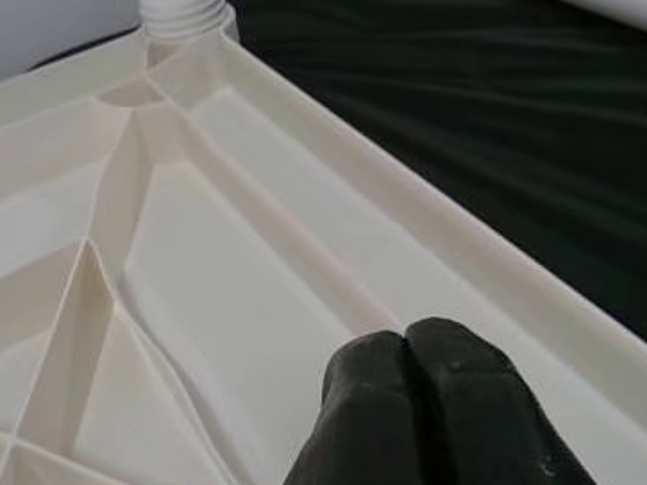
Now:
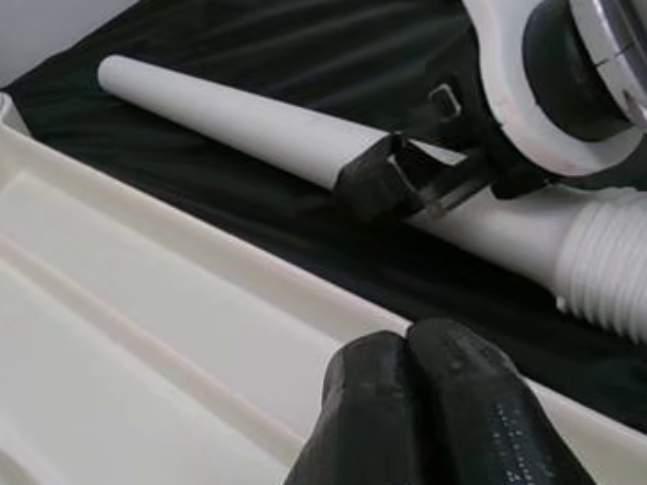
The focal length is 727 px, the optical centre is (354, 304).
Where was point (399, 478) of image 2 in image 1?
on the gripper
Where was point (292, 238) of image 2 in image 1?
[497, 223]
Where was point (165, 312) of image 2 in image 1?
[364, 266]
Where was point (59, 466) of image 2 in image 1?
[235, 392]
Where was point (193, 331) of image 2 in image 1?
[392, 294]
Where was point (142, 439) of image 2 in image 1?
hidden
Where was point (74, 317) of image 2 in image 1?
[266, 246]
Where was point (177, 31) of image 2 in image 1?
out of view
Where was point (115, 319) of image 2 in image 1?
[312, 260]
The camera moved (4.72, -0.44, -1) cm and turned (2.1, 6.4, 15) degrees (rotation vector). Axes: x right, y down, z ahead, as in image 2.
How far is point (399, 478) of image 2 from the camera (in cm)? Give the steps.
Same point in image 1: it moves with the camera, so can't triangulate
Depth ≈ 6.6 cm
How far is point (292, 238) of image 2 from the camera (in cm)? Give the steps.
Same point in image 1: (497, 223)
Lens distortion: small
Without the rotation = (497, 223) rotated by (-2.1, -6.4, -15) degrees = (393, 227)
Parallax in x = 393 - 292 = 101 px
Pixels from centre = 393 - 354 = 39 px
Depth = (focal length × move right - pixels from centre × move ahead) / parallax = (727 × 4.72 - 39 × (-1)) / 101 = (3431.44 - (-39)) / 101 = 3470.44 / 101 = 34.4 cm
